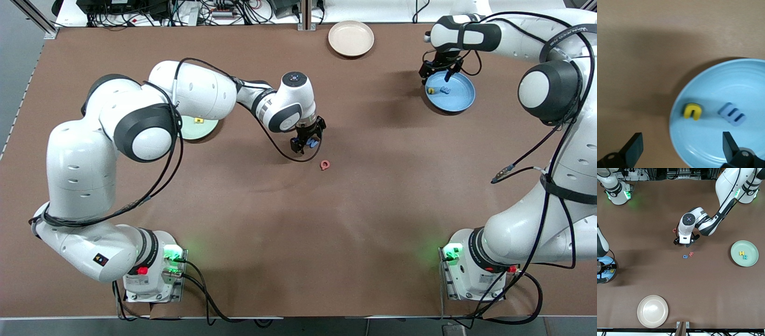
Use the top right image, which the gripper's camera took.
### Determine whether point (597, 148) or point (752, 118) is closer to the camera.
Point (752, 118).

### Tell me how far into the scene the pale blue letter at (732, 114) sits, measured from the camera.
19.3cm.

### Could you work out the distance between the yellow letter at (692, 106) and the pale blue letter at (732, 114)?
6.0cm.

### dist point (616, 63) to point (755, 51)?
19.1cm.

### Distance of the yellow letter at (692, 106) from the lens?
19.4cm.

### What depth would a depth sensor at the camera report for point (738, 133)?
20.8cm.

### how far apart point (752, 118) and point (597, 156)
27.0cm.

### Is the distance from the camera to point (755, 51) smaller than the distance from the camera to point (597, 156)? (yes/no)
Yes.

